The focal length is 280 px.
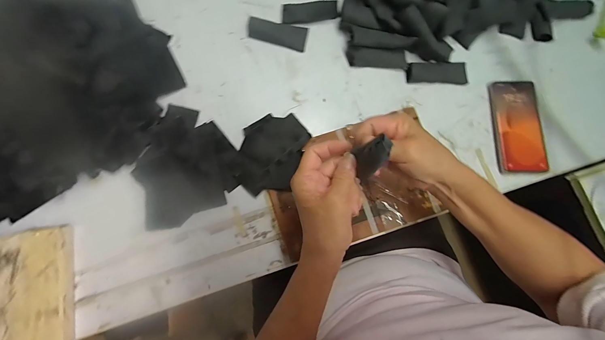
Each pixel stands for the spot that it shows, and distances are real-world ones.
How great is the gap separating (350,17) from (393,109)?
6.76 inches

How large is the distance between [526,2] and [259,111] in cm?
50.6

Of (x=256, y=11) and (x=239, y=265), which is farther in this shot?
(x=256, y=11)

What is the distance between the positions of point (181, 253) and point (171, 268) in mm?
25

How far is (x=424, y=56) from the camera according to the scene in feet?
1.638

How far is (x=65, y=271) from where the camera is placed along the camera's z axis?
1.366 ft

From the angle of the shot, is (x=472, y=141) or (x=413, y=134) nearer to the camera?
(x=413, y=134)

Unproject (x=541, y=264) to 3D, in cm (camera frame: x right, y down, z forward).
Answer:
(25.2, 9.9, 29.9)

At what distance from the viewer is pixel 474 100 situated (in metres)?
0.492

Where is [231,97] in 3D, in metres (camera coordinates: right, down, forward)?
(-0.121, -0.123, 0.482)

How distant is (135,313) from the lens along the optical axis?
1.375 ft

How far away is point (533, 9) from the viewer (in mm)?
486

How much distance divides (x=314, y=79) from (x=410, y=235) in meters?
0.321

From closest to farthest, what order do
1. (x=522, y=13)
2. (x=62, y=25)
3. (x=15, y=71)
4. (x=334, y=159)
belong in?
1. (x=334, y=159)
2. (x=15, y=71)
3. (x=62, y=25)
4. (x=522, y=13)

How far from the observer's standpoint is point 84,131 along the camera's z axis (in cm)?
41.5

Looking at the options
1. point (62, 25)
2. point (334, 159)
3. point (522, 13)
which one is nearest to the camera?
point (334, 159)

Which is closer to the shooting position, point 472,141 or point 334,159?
point 334,159

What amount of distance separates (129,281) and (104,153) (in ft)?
0.651

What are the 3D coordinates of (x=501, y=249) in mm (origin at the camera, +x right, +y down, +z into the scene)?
(222, 89, 316)

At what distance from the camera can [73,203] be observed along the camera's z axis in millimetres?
448

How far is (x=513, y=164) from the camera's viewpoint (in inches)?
17.93

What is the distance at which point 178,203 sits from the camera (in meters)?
0.445

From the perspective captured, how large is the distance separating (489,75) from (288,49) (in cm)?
35.6
